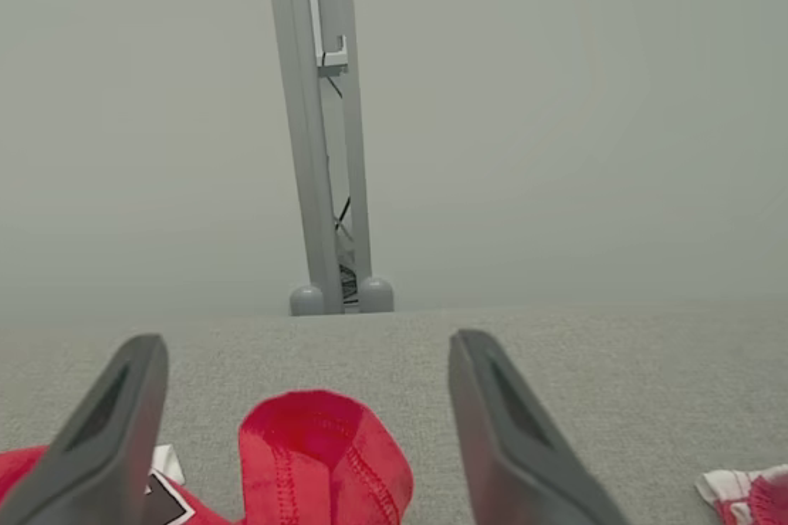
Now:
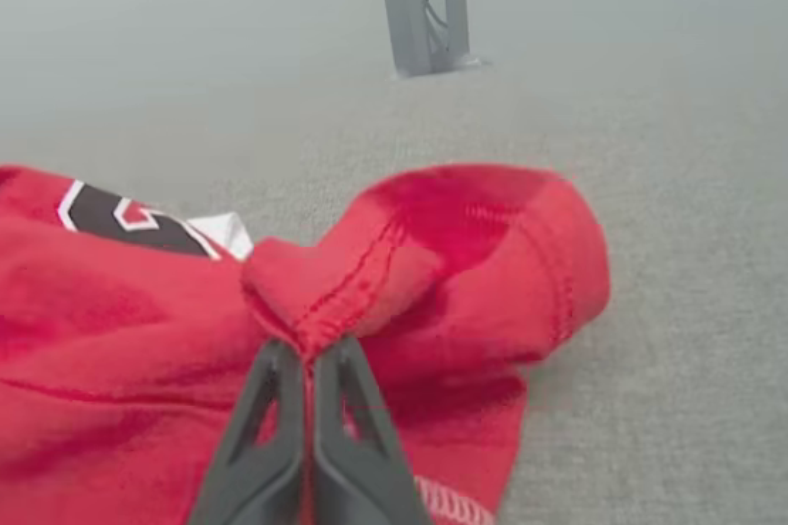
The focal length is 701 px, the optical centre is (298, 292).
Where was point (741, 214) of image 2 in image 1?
hidden
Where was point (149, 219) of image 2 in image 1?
hidden
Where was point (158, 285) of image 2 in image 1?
hidden
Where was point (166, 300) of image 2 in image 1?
out of view
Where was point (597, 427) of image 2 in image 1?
out of view
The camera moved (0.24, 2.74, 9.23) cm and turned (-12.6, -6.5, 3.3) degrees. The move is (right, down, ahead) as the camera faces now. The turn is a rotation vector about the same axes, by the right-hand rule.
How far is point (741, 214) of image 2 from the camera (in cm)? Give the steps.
In image 1: hidden, so can't triangulate
Depth by eye ~ 22.4 cm
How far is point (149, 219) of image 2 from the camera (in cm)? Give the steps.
In image 1: hidden, so can't triangulate
Depth by eye ~ 21.2 cm
